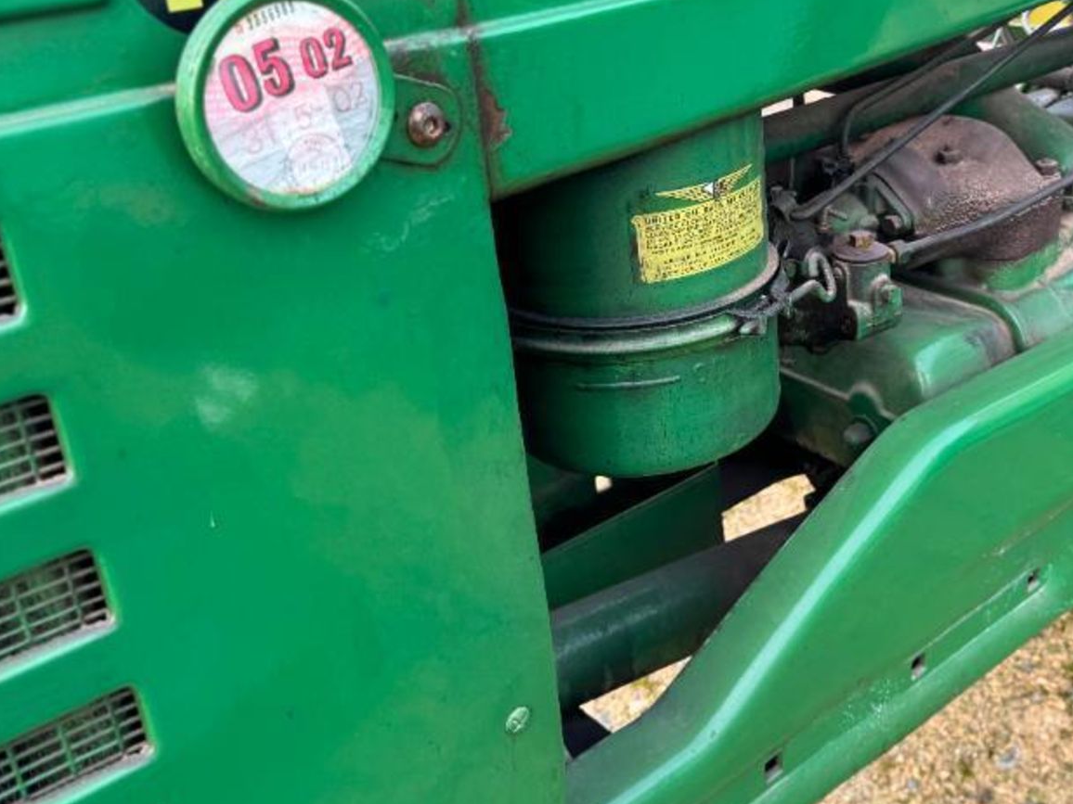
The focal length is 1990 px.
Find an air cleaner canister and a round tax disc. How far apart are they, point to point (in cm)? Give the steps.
Air cleaner canister: at (645, 307), depth ≈ 121.7 cm
Round tax disc: at (285, 95), depth ≈ 92.4 cm
Difference across the image ≈ 17.8 cm
Depth difference = 121.7 − 92.4 = 29.3 cm
Total distance = √(difference across the image² + depth difference²) = √(17.8² + 29.3²) = 34.3 cm
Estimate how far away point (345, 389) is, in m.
0.99
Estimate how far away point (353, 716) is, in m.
1.04
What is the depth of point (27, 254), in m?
0.88
